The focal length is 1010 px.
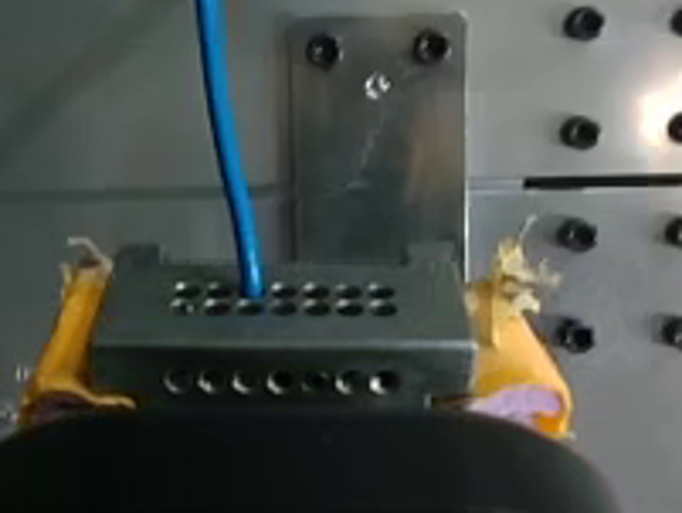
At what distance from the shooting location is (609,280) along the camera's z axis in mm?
305

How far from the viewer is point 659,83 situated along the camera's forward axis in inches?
11.62

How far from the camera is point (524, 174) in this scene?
301 mm

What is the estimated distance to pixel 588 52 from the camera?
11.59 inches

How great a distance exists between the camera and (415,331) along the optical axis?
0.378 feet

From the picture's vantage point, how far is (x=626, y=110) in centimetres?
29.7

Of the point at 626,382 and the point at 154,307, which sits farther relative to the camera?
the point at 626,382

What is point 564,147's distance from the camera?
0.982ft

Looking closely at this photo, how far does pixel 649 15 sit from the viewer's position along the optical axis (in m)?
0.292

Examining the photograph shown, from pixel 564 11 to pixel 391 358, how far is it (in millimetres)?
204

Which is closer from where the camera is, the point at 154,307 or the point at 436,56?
the point at 154,307

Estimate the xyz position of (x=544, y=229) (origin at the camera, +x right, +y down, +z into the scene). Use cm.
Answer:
(6.0, -0.8, 30.3)

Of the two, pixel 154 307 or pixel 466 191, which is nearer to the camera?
pixel 154 307

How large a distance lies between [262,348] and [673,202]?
0.217 metres

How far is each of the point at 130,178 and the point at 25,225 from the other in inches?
1.43

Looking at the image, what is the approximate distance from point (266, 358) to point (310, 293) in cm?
1.3

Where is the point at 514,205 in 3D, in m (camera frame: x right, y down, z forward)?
(0.051, -0.015, 0.302)
